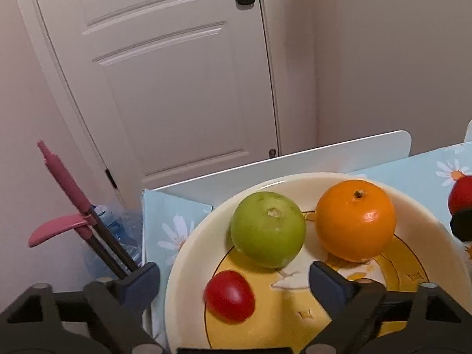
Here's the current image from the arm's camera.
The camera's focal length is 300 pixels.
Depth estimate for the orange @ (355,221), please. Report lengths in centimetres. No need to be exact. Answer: 18
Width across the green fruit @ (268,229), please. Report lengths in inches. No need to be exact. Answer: 2
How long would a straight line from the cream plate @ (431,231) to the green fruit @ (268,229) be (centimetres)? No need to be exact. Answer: 12
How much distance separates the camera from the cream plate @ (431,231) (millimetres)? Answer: 182
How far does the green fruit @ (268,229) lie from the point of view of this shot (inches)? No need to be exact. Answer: 7
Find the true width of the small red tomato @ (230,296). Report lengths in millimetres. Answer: 36
